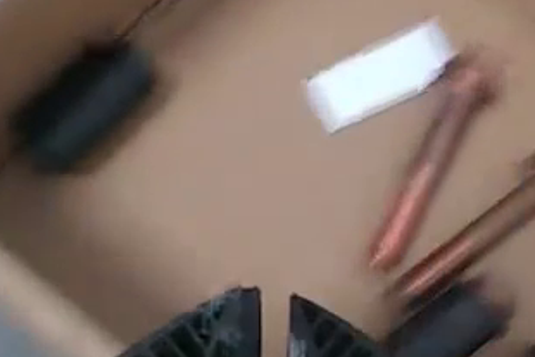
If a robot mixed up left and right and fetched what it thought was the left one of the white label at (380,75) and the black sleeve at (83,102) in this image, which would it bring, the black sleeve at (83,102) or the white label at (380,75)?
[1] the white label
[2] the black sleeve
1
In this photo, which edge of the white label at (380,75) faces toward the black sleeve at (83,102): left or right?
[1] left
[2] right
1
